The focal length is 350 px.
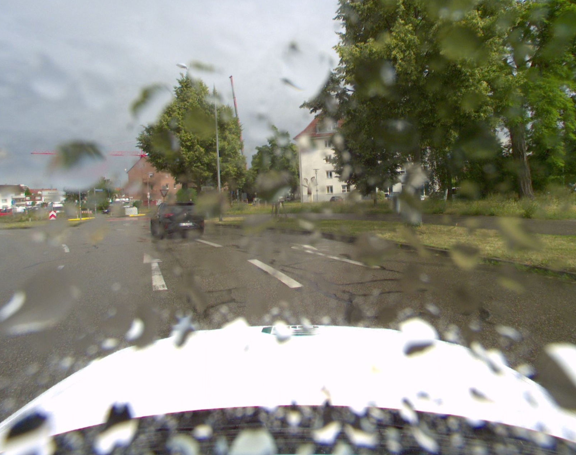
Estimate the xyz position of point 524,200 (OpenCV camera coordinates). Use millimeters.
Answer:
(11555, -1325, 17086)

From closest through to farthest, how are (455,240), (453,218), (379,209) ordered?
(455,240) < (453,218) < (379,209)

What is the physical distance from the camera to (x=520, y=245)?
865 centimetres

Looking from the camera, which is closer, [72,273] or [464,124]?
[72,273]

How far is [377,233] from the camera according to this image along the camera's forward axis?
12016 mm

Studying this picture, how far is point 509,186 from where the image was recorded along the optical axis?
26.2 meters

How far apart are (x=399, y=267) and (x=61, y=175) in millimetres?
32070

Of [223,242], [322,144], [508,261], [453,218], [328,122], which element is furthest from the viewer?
[322,144]

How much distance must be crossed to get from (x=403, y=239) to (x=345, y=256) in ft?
8.72

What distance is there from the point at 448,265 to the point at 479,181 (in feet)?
78.5

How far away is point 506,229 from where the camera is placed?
12288 millimetres

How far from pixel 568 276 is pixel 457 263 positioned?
1913 mm

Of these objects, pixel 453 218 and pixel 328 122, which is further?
pixel 453 218

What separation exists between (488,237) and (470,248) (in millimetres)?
2483

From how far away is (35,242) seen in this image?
29.4 metres

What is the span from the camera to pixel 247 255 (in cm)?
950

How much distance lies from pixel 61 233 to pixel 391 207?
91.1 feet

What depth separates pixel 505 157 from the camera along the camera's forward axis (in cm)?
2662

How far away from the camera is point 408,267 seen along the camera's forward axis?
7.07 m

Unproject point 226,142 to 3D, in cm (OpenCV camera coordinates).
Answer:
(-478, -654, 2672)

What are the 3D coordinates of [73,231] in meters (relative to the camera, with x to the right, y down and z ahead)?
(-18.87, 0.33, 30.77)

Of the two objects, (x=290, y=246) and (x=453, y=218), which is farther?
(x=453, y=218)

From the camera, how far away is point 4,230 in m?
28.4
